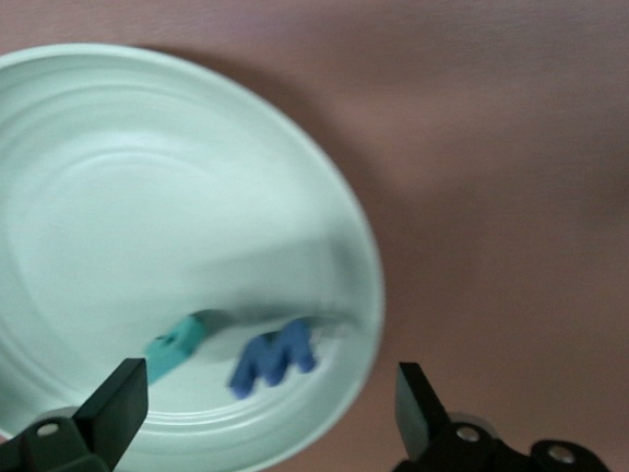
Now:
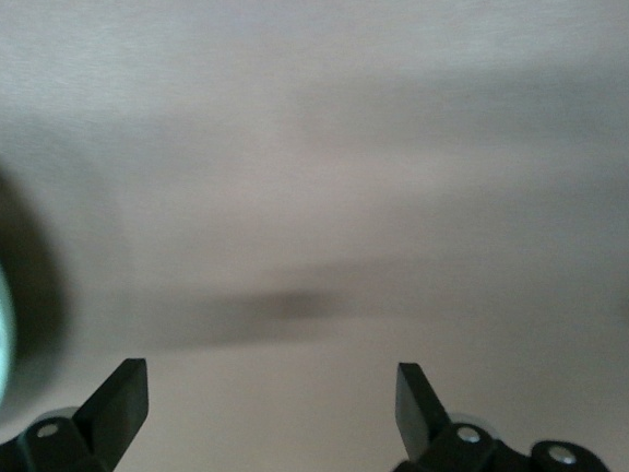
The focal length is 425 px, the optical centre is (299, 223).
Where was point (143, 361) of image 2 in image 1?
on the gripper
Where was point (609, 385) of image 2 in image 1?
out of view
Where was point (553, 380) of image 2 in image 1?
out of view
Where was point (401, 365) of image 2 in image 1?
on the gripper
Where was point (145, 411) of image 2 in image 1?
on the gripper
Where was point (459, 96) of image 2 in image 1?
out of view
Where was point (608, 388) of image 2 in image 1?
out of view
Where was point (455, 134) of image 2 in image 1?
out of view
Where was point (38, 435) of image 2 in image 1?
on the gripper
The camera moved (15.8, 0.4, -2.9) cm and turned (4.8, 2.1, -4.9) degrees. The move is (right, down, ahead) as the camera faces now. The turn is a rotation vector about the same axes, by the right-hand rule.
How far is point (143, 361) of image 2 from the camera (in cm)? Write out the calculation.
Same point in image 1: it moves with the camera, so can't triangulate
Estimated depth ≈ 14.9 cm
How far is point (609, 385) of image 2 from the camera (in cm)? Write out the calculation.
Same point in image 1: out of view, so can't triangulate
Estimated depth ≈ 23.4 cm
